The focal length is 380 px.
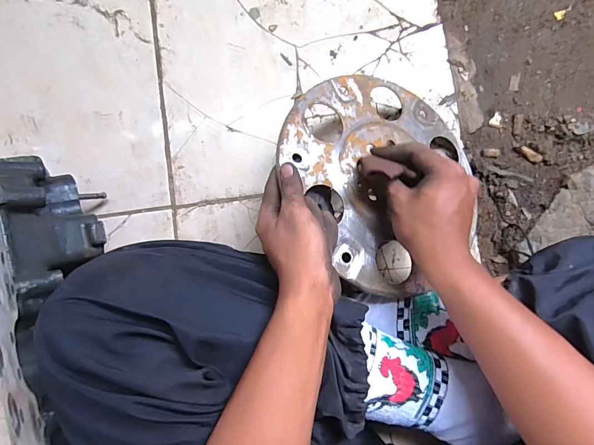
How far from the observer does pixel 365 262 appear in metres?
0.396

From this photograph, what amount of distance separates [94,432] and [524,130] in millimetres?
579

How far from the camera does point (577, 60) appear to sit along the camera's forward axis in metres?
0.509

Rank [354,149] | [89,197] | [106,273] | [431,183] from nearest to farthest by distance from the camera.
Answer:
[106,273] < [431,183] < [354,149] < [89,197]

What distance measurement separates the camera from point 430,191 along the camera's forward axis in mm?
346

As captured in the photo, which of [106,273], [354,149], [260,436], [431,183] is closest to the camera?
[260,436]

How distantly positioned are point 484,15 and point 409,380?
1.593 ft

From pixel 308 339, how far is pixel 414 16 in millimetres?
462

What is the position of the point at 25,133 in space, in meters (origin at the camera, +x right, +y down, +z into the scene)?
(-0.386, -0.126, 0.538)

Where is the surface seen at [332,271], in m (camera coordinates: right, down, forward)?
(0.031, 0.043, 0.338)

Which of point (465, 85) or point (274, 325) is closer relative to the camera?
point (274, 325)

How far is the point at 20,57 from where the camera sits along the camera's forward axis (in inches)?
21.35

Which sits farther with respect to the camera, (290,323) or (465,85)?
(465,85)

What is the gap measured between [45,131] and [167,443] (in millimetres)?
465

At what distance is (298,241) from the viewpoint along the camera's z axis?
0.326 meters

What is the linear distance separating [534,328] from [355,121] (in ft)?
0.891

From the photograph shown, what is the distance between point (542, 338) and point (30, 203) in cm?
47.3

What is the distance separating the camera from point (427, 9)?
52.2 cm

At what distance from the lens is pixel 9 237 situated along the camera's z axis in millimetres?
359

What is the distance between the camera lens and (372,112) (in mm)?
450

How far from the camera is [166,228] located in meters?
0.521

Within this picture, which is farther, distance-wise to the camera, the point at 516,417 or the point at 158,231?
the point at 158,231

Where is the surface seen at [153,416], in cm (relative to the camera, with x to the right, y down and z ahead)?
(-10.9, 14.8, 28.6)
